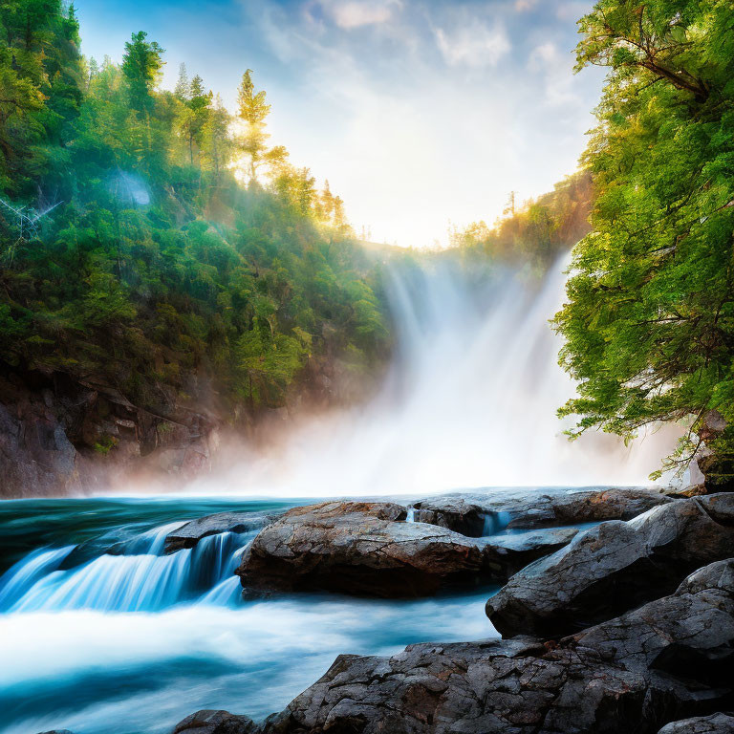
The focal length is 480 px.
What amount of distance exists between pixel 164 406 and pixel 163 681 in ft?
59.5

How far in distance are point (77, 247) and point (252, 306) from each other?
30.2 feet

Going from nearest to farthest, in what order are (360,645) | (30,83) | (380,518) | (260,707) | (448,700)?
1. (448,700)
2. (260,707)
3. (360,645)
4. (380,518)
5. (30,83)

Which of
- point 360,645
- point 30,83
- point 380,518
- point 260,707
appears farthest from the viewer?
point 30,83

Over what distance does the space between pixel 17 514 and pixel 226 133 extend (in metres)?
32.1

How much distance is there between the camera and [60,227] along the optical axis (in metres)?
20.7

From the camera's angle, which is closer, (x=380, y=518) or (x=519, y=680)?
(x=519, y=680)

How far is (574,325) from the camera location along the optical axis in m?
7.46

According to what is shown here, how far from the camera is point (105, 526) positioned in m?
10.7

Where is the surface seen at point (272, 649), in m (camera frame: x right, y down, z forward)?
(-1.22, 3.66, 6.19)

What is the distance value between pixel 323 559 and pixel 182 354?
63.0ft

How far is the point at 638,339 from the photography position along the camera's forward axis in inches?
232

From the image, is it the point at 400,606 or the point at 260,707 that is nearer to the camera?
the point at 260,707

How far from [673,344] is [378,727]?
5.49m

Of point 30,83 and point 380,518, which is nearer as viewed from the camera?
point 380,518

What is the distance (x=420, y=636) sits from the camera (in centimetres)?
621

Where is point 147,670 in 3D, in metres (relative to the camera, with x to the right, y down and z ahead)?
(-2.66, 3.68, 5.80)

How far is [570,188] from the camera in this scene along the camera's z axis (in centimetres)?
3741

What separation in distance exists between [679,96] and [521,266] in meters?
36.5

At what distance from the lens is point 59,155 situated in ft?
69.1

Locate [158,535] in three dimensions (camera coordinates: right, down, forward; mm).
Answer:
(-3970, 3207, 9078)

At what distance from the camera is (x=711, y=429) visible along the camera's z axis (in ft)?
28.3

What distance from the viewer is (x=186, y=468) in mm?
22297
